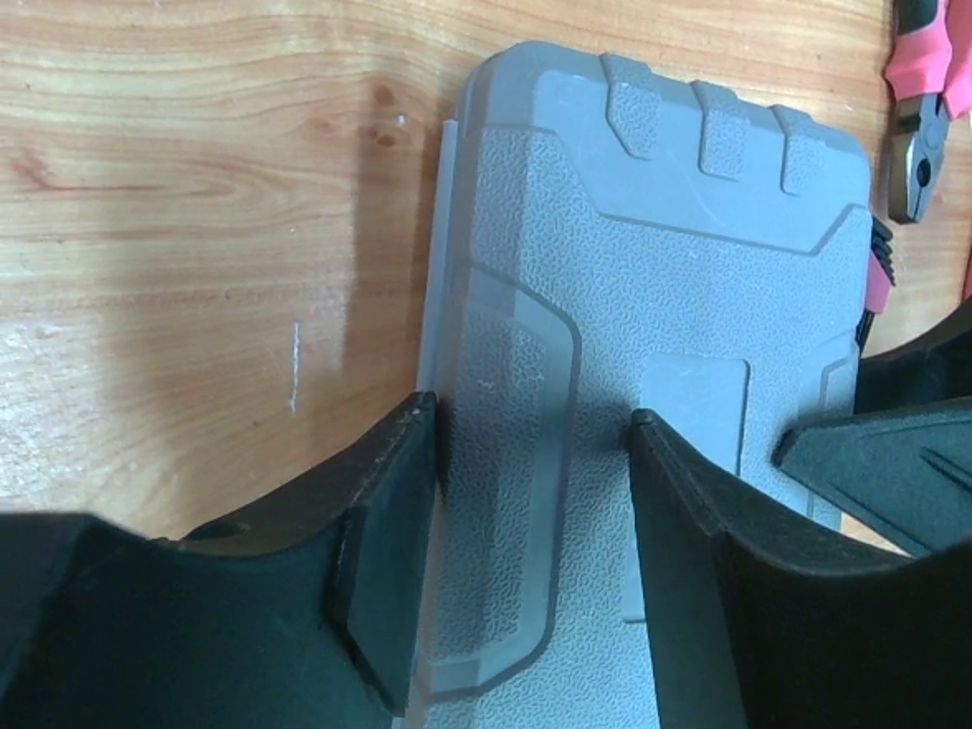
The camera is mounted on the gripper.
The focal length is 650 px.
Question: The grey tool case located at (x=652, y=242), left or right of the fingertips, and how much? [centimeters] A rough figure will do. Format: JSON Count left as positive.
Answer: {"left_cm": -3}

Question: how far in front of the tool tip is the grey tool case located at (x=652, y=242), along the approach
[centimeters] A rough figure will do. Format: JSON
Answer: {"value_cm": 3}

